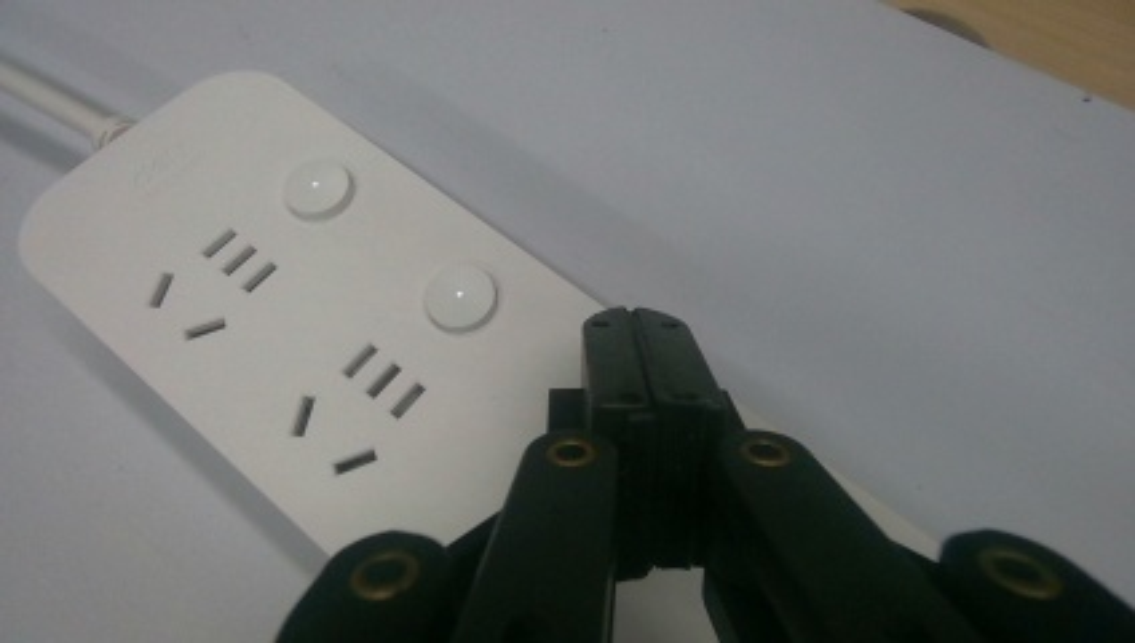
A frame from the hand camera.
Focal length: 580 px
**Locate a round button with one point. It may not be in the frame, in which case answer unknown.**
(x=459, y=296)

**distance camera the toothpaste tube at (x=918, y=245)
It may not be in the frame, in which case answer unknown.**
unknown

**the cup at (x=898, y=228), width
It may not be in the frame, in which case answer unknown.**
unknown

